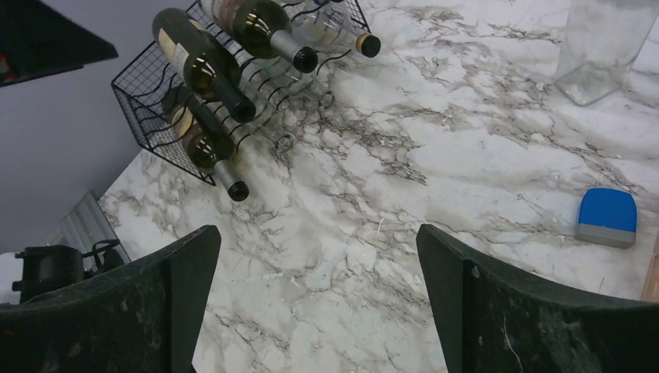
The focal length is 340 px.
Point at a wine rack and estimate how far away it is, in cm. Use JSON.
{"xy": [147, 78], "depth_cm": 68.2}
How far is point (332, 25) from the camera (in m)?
0.520
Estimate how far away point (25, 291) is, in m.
0.412
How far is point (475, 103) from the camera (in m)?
0.440
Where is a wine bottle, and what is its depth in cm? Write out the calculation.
Location: (207, 67)
Endpoints: (186, 84), (223, 48)
Size in the image = √((223 - 186)² + (84 - 48)²) = 52 px
Physical size ≈ 6.8 cm
Depth = focal length · physical size / size in the image = 340 · 6.8 / 52 = 44.5 cm
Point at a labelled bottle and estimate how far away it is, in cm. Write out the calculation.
Location: (209, 145)
Endpoints: (190, 157), (224, 131)
Size in the image = √((224 - 190)² + (157 - 131)²) = 43 px
Physical size ≈ 6.6 cm
Depth = focal length · physical size / size in the image = 340 · 6.6 / 43 = 52.2 cm
